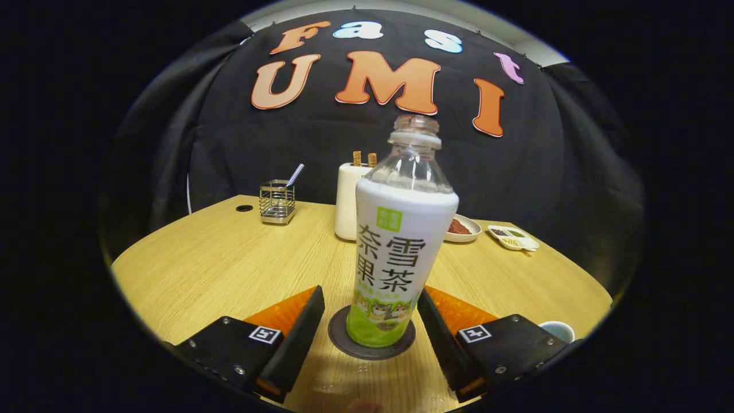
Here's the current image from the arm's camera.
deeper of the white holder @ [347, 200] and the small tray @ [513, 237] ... The small tray.
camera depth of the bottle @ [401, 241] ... 8 cm.
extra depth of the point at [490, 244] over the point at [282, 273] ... 16 cm.
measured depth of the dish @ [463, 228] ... 44 cm.
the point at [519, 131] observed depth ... 50 cm.
